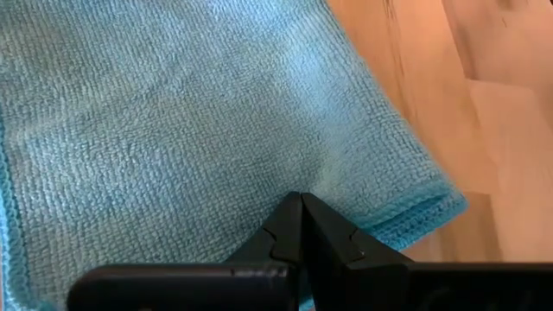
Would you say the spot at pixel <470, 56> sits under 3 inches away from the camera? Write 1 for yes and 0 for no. 0
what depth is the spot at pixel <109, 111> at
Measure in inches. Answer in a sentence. By my estimate, the spot at pixel <109, 111> is 4.4 inches from the camera.
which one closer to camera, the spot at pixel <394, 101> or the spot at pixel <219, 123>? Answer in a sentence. Comparing the spot at pixel <394, 101> with the spot at pixel <219, 123>, the nearer to the camera is the spot at pixel <219, 123>.
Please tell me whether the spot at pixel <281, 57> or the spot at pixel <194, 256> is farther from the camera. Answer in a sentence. In this photo, of the spot at pixel <281, 57> and the spot at pixel <194, 256>, the more distant one is the spot at pixel <281, 57>.
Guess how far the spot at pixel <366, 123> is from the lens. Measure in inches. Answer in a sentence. From the viewpoint of this photo, the spot at pixel <366, 123> is 4.4 inches away.
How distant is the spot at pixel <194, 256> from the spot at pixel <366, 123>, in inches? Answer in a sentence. Going straight from the spot at pixel <366, 123> to the spot at pixel <194, 256> covers 3.2 inches.
